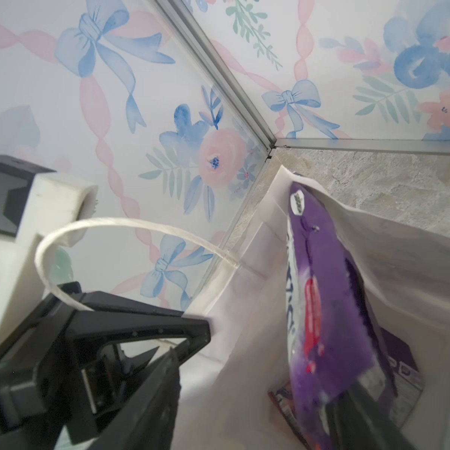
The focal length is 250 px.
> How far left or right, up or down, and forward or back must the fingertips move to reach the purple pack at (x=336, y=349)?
2.6 centimeters to the right, 2.4 centimeters up, 1.1 centimeters back.
